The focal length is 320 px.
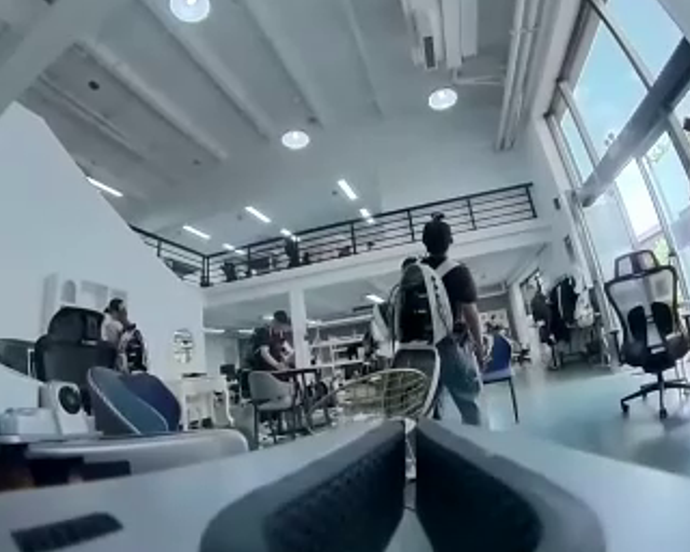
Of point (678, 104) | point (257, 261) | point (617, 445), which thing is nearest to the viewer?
point (617, 445)

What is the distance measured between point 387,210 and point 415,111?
218.2 cm

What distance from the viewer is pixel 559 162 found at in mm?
4299

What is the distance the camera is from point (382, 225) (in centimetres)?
617.1

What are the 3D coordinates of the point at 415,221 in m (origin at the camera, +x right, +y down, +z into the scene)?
(1.307, -1.045, 5.984)

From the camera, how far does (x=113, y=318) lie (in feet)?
11.093

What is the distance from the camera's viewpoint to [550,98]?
13.675 ft

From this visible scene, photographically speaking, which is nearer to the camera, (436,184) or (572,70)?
(572,70)

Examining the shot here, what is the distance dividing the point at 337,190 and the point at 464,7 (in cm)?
427.8

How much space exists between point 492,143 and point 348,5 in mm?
3802

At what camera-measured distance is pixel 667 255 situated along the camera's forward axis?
7.655ft

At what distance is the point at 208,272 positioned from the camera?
7.346 m

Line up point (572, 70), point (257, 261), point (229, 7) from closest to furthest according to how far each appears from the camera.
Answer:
1. point (572, 70)
2. point (229, 7)
3. point (257, 261)

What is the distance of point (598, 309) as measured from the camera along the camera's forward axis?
3.329 metres

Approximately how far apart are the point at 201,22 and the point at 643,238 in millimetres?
6804

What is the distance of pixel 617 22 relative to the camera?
6.866 ft

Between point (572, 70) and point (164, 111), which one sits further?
point (164, 111)

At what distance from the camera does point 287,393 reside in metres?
2.945

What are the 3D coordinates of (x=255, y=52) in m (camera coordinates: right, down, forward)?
(-1.616, -3.677, 4.809)

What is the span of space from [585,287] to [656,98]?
8.704 ft

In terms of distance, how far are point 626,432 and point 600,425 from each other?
0.253m

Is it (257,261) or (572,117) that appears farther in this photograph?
(257,261)

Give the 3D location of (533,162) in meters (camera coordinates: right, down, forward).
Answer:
(3.362, -2.067, 5.044)
